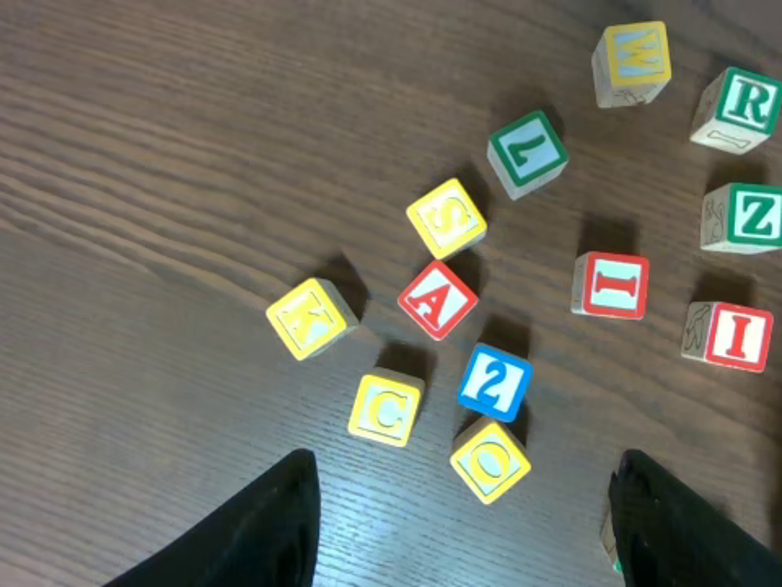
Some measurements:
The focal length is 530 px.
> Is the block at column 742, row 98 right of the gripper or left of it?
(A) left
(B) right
(B)
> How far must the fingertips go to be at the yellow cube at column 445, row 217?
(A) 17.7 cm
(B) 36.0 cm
(A)
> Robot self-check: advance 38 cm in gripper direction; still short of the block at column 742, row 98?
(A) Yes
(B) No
(B)
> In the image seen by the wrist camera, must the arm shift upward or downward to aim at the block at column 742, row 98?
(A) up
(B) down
(A)
